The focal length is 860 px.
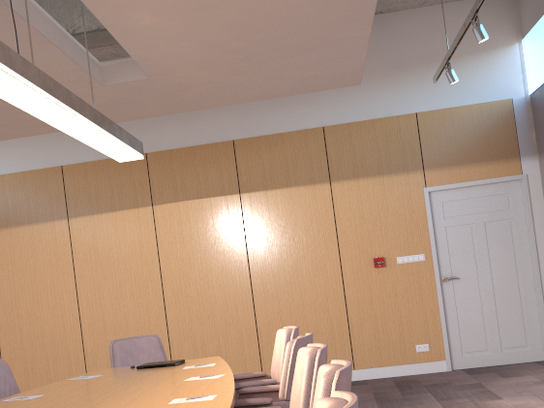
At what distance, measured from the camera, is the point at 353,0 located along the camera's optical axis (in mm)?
5929

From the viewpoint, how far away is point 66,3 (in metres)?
7.88

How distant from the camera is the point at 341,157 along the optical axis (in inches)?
409

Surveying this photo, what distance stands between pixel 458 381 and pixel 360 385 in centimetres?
111

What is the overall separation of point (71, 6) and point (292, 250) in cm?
401

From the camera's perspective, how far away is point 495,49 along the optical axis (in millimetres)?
10397

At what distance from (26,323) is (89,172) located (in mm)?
2053

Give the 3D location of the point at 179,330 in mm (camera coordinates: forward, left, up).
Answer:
(10341, 1123, -1544)

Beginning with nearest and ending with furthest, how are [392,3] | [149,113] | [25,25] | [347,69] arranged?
1. [25,25]
2. [347,69]
3. [149,113]
4. [392,3]

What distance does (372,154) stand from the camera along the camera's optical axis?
10371mm

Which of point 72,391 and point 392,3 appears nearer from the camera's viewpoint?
point 72,391

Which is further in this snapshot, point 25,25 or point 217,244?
point 217,244

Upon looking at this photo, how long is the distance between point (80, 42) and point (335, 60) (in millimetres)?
2430

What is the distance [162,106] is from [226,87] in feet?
2.48

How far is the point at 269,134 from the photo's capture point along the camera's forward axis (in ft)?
34.4

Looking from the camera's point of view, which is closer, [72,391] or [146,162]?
[72,391]

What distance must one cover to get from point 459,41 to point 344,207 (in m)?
2.96

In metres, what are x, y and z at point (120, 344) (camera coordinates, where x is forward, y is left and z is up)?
(7.41, 1.33, -1.23)

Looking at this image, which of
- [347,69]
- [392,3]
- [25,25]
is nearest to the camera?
[25,25]

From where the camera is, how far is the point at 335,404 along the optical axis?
2.44 meters

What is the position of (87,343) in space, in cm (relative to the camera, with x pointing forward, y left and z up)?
(1040, 228, -172)

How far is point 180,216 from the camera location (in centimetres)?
1046

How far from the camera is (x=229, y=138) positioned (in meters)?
10.5
